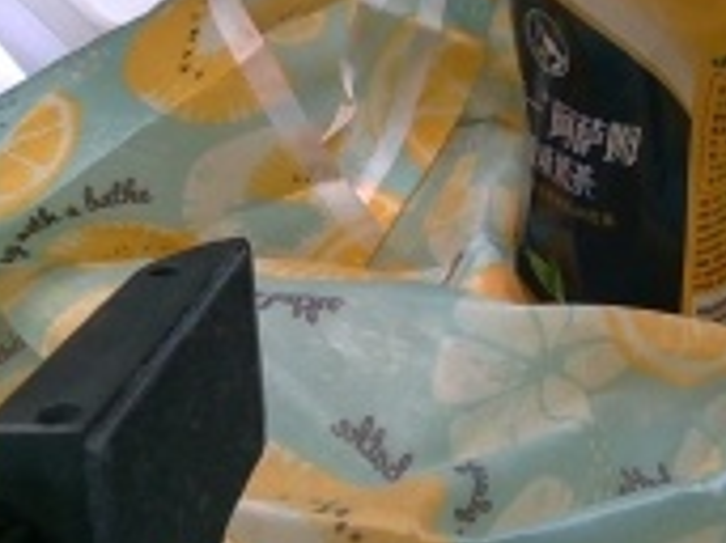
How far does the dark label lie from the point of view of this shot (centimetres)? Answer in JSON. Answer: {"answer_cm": 17.4}
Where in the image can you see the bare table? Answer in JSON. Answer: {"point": null}
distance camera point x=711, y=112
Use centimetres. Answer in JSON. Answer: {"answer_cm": 16.3}
